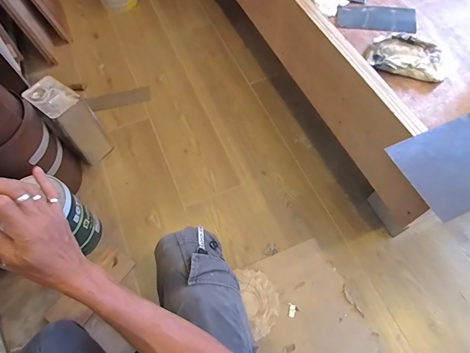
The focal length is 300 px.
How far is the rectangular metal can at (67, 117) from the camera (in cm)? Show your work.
Edge pixels: (37, 82), (109, 153)
Actual size ≈ 32.7 cm
Size in the image = √((109 - 37)² + (153 - 82)²) = 101 px
Depth = focal length · actual size / size in the image = 300 · 32.7 / 101 = 97.1 cm
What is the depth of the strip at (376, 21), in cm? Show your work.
Edge pixels: (336, 15), (416, 21)
Actual size ≈ 20.3 cm
Size in the image = √((416 - 336)² + (21 - 15)²) = 80 px
Depth = focal length · actual size / size in the image = 300 · 20.3 / 80 = 76.1 cm
